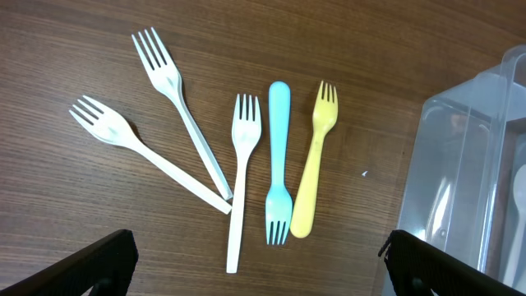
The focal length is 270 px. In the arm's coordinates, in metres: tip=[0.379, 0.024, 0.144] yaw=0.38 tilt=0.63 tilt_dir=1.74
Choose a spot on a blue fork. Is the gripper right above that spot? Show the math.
Blue fork: at (278, 204)
Spot straight below the gripper: (236, 211)
Error right in the picture ~ 0.038 m
Error up in the picture ~ 0.007 m
Picture right, in the arm's axes = (cos(yaw), sin(yaw)) = (cos(0.38), sin(0.38)) = (0.929, 0.371)
Picture up, in the arm's axes = (-sin(yaw), cos(yaw)) = (-0.371, 0.929)
Move = error right * picture right + error up * picture up = 0.038 * (0.929, 0.371) + 0.007 * (-0.371, 0.929) = (0.033, 0.021) m
New position = tip + move = (0.379, 0.024) + (0.033, 0.021) = (0.412, 0.045) m
Length of the move = sqrt(0.033**2 + 0.021**2) = 0.039 m
Lined up (within 0.02 m)? 0.039 >= 0.02, so no
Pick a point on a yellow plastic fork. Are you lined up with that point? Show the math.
Yellow plastic fork: at (325, 107)
Spot straight below the gripper: (236, 211)
Error right in the picture ~ 0.087 m
Error up in the picture ~ 0.102 m
Picture right, in the arm's axes = (cos(yaw), sin(yaw)) = (cos(0.38), sin(0.38)) = (0.929, 0.371)
Picture up, in the arm's axes = (-sin(yaw), cos(yaw)) = (-0.371, 0.929)
Move = error right * picture right + error up * picture up = 0.087 * (0.929, 0.371) + 0.102 * (-0.371, 0.929) = (0.043, 0.127) m
New position = tip + move = (0.379, 0.024) + (0.043, 0.127) = (0.422, 0.151) m
Length of the move = sqrt(0.043**2 + 0.127**2) = 0.134 m
Lined up (within 0.02 m)? 0.134 >= 0.02, so no
